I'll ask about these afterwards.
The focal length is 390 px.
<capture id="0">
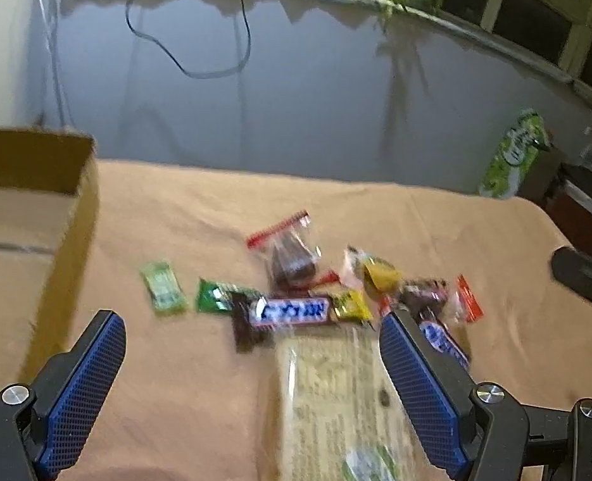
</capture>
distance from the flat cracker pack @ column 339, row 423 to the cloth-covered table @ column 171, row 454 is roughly 90 mm
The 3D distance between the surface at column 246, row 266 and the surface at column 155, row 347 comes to 102 mm.
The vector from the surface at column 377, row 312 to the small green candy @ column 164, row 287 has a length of 162 mm.
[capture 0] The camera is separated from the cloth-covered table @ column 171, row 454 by 179 mm.
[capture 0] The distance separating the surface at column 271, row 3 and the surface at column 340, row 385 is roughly 664 mm.
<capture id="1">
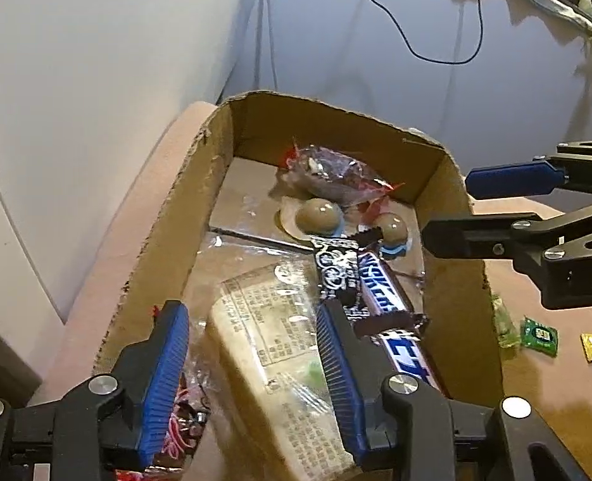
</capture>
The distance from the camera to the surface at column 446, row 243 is 158 mm.
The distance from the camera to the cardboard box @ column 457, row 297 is 215 mm.
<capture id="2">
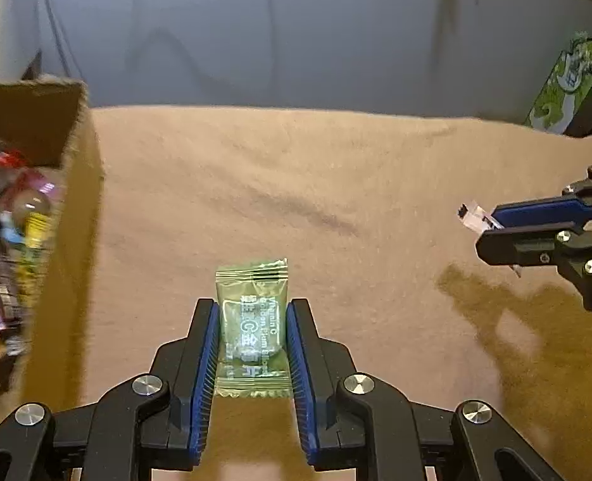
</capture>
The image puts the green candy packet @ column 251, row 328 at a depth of 117 mm.
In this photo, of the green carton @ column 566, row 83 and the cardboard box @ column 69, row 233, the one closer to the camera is the cardboard box.
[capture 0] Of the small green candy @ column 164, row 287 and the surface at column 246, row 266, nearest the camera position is the small green candy @ column 164, row 287.
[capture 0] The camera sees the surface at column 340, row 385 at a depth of 202 mm.
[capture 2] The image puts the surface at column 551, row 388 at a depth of 187 mm.
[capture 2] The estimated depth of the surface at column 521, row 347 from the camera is 201 mm.
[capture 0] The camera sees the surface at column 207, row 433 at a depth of 195 mm.
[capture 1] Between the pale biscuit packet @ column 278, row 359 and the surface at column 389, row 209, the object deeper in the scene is the surface at column 389, row 209.
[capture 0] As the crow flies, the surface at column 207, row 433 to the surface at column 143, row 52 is 671 mm.
